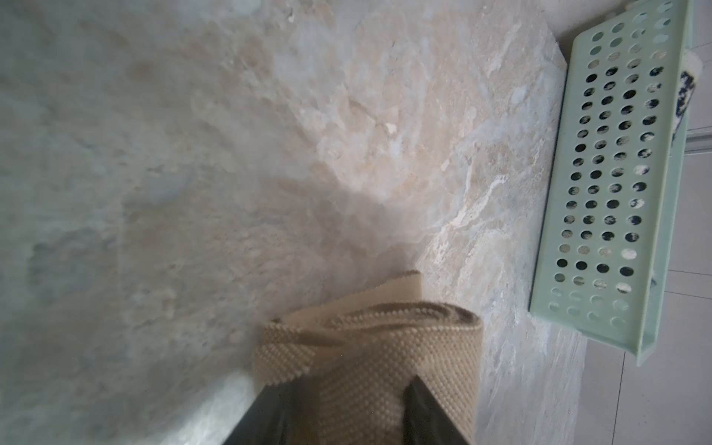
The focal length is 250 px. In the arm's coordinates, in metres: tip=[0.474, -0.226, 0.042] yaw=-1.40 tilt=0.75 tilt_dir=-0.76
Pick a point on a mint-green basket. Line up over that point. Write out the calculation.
Mint-green basket: at (608, 172)
Where the gripper would land: (348, 371)
Error right in the image: about 0.297 m
Error up in the image: about 0.096 m
Image right, in the arm's axes = (cos(yaw), sin(yaw)) = (cos(-1.40), sin(-1.40)) = (0.170, -0.985)
Image up, in the arm's axes = (-sin(yaw), cos(yaw)) = (0.985, 0.170)
Move = error right * image right + error up * image up = 0.297 * (0.170, -0.985) + 0.096 * (0.985, 0.170) = (0.145, -0.276) m
New position = tip + move = (0.474, -0.226) + (0.145, -0.276) = (0.619, -0.502) m
Length of the move = sqrt(0.145^2 + (-0.276)^2) = 0.312 m
Lined up before the move (within 0.02 m)? 0.312 >= 0.02, so no
